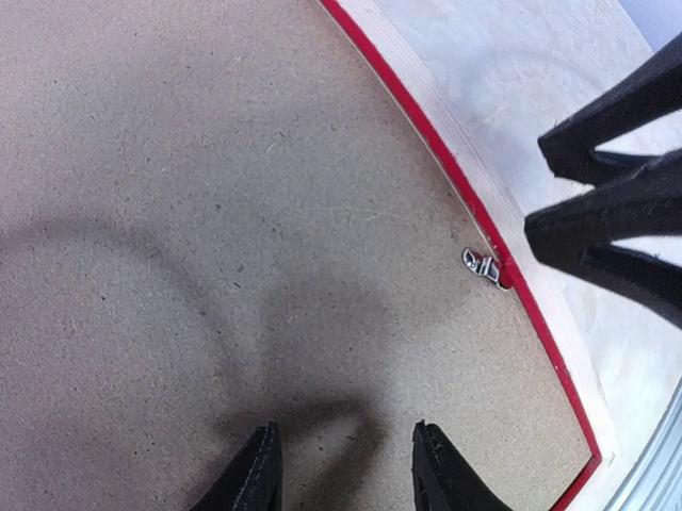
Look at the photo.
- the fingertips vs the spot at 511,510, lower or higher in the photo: higher
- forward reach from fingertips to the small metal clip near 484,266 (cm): 5.3
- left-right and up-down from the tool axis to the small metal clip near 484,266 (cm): right: 5.1 and up: 2.6
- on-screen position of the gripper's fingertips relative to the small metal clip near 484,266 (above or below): below
